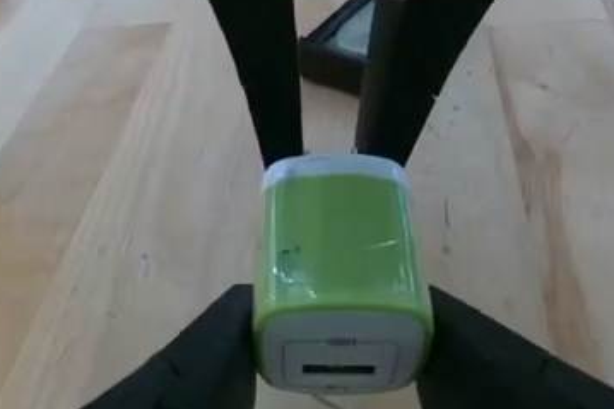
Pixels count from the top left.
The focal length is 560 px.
Measured across, the small green charger plug comes to 0.025 m.
A ruler laid along the small green charger plug would read about 0.041 m.
